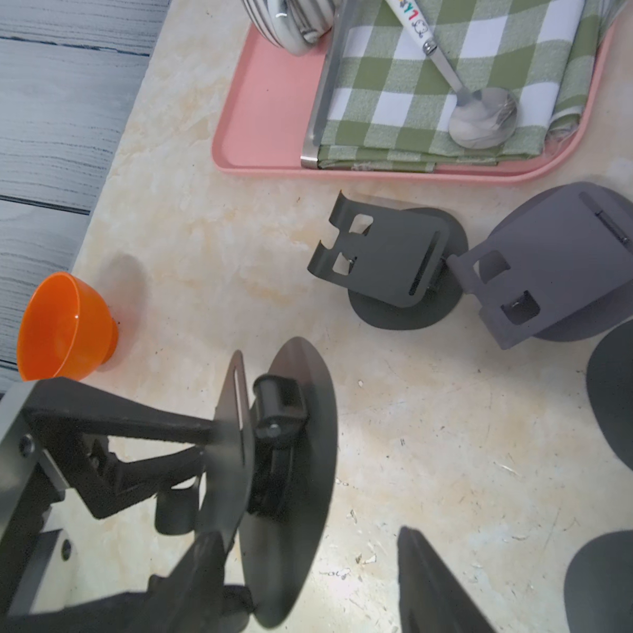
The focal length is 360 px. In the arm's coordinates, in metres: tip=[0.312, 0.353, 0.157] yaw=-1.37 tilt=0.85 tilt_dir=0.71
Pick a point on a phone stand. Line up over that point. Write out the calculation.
Phone stand: pixel (279, 467)
Spot straight below the gripper: (323, 534)
Gap right in the image ≈ -0.019 m
Gap up in the image ≈ 0.015 m
Image right, in the arm's axes = (cos(yaw), sin(yaw)) = (cos(-1.37), sin(-1.37)) = (0.199, -0.980)
Image up, in the arm's axes = (-sin(yaw), cos(yaw)) = (0.980, 0.199)
Move = gap right · image right + gap up · image up = -0.019 · (0.199, -0.980) + 0.015 · (0.980, 0.199) = (0.011, 0.022) m
Target = tip + move = (0.312, 0.353) + (0.011, 0.022) = (0.323, 0.375) m
Length of the move = √(0.011² + 0.022²) = 0.025 m
Already lined up (within 0.02 m)? 0.025 ≥ 0.02, so no
